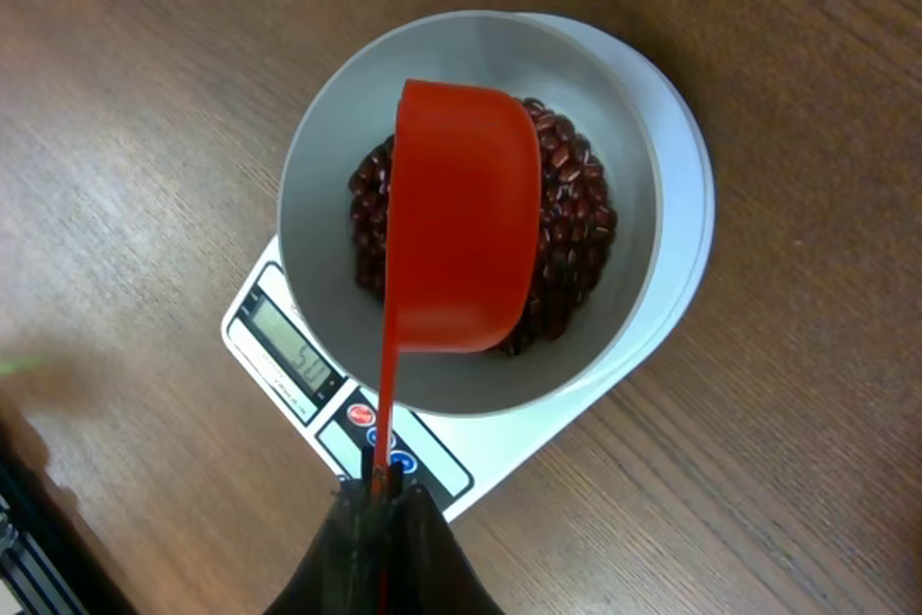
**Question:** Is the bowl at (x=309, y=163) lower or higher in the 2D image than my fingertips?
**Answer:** higher

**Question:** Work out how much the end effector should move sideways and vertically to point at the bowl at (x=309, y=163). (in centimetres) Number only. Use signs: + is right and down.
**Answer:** -3.0, -3.7

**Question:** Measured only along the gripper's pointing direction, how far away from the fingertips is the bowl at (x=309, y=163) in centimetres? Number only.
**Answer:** 12.1

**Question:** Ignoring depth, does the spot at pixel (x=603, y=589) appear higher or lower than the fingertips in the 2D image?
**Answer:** lower

